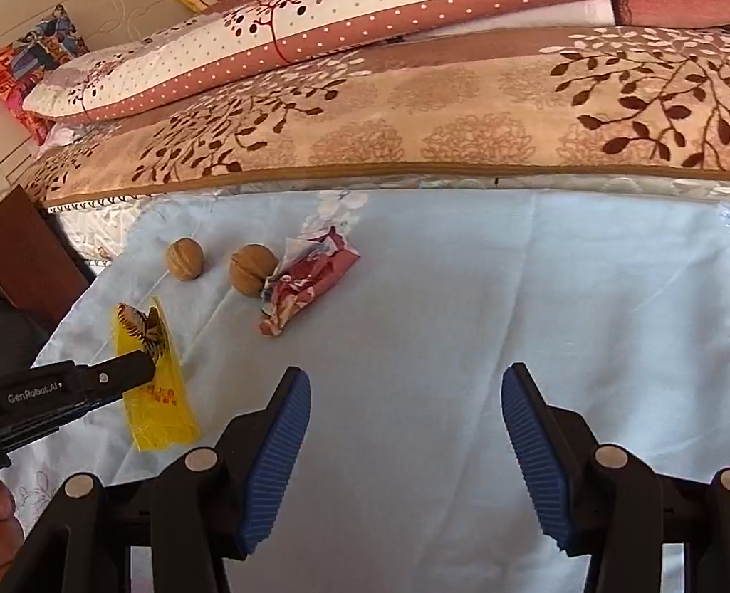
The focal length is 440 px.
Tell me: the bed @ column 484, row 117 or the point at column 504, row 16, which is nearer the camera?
The bed @ column 484, row 117.

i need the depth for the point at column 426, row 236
About 28.5 cm.

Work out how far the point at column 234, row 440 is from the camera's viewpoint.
About 9.0 cm.

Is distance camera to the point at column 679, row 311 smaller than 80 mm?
No.

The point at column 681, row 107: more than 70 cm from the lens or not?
No.

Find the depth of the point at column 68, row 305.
About 83.6 cm.

